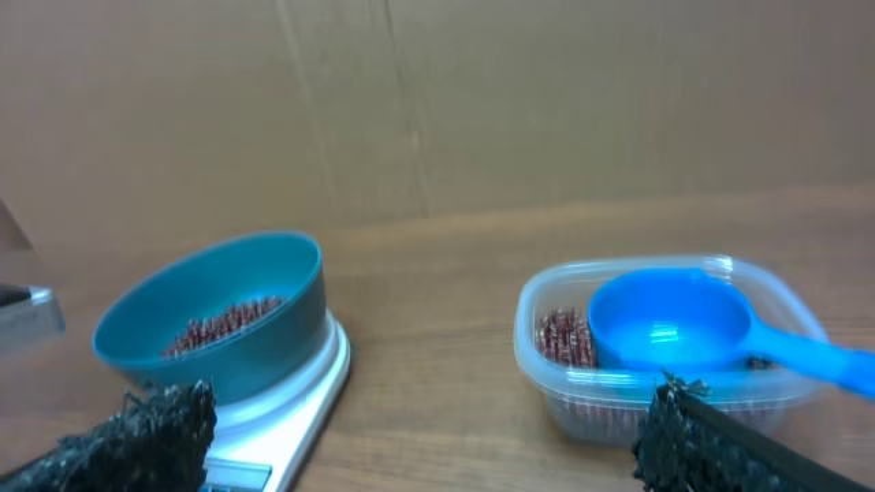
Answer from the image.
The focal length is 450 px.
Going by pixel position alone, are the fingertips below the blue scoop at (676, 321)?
Yes
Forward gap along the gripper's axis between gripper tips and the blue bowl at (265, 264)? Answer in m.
0.295 m
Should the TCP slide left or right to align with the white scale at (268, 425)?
Left
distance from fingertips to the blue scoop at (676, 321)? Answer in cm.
25.9 cm
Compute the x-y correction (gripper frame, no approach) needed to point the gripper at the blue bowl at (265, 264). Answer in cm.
15.9 cm to the left, 11.7 cm down
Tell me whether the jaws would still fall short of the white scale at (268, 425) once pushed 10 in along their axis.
No
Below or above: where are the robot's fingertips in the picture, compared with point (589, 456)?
Above
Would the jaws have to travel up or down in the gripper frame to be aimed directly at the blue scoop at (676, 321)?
Down
